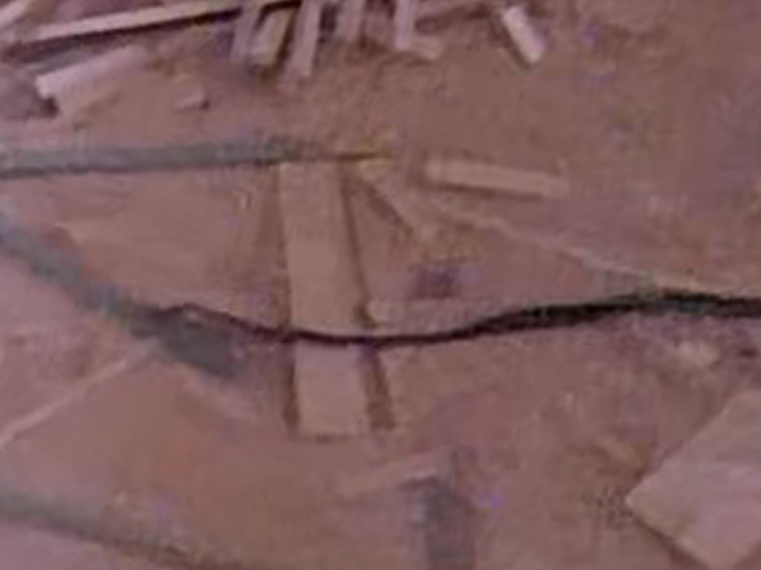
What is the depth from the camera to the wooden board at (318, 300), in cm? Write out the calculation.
Edges: (313, 165), (335, 437)
Actual span parallel to the image plane ≈ 24.4 cm
Span in the image = √((335 − 313)² + (437 − 165)²) = 273 px
Focal length ≈ 1930 px
Depth = focal length × actual span ÷ span in the image = 1930 × 24.4 ÷ 273 = 172.5 cm
